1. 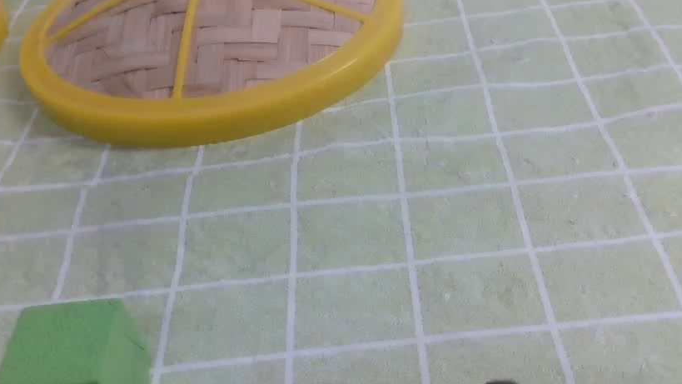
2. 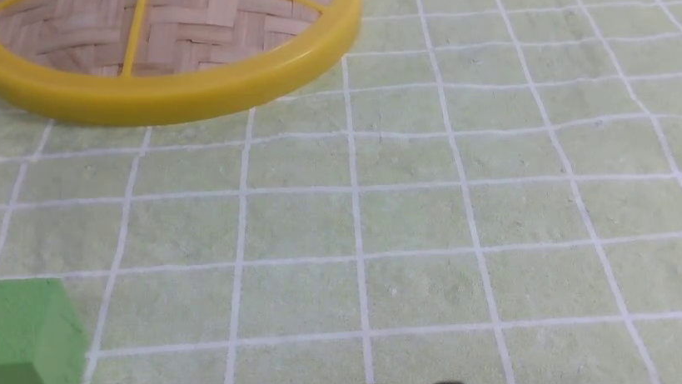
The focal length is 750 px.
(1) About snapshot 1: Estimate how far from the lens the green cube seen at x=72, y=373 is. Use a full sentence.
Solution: The picture puts the green cube seen at x=72, y=373 at a depth of 9.3 inches.
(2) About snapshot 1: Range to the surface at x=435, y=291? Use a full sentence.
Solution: The depth of the surface at x=435, y=291 is 11.3 inches.
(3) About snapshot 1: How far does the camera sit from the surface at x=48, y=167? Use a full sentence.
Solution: Judging by eye, the surface at x=48, y=167 is 15.3 inches from the camera.
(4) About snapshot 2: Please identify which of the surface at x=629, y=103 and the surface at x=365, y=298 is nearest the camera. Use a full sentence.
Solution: Of the surface at x=629, y=103 and the surface at x=365, y=298, nearest the camera position is the surface at x=365, y=298.
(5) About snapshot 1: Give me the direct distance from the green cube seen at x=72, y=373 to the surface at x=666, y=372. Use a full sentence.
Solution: The vector from the green cube seen at x=72, y=373 to the surface at x=666, y=372 has a length of 7.6 inches.
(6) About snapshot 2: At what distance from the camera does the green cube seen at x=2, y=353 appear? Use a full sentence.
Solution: Along the camera's viewing axis, the green cube seen at x=2, y=353 is 9.0 inches out.
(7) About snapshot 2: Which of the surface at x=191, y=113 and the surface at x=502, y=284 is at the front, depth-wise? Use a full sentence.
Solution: Of the surface at x=191, y=113 and the surface at x=502, y=284, nearest the camera position is the surface at x=502, y=284.
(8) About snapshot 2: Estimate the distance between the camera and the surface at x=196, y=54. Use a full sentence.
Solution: Judging by eye, the surface at x=196, y=54 is 15.4 inches from the camera.
